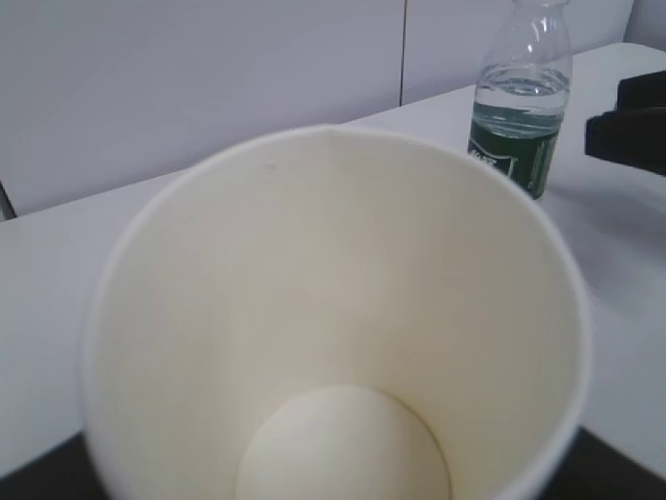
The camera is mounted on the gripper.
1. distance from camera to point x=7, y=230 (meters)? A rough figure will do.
0.38m
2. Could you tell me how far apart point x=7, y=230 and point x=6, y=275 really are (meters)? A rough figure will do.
0.05m
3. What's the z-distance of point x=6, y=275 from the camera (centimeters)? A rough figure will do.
34cm
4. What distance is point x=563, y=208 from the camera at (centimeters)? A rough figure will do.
39cm
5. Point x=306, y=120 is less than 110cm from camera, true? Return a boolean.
true
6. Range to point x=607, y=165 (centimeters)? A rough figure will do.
44cm
